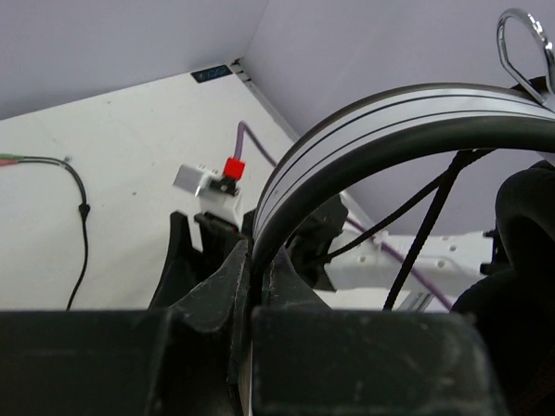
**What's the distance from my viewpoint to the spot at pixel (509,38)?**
Approx. 0.572 m.

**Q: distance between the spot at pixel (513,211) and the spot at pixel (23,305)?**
Approx. 0.579 m.

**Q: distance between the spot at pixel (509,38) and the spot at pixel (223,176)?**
Approx. 0.530 m.

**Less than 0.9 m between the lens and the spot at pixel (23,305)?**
Yes.

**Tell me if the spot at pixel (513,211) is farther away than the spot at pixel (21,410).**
Yes.

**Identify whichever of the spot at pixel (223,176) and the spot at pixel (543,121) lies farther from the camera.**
The spot at pixel (223,176).

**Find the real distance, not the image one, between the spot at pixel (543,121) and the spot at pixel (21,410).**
Approx. 0.110 m.

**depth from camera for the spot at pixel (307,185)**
Approx. 0.099 m.

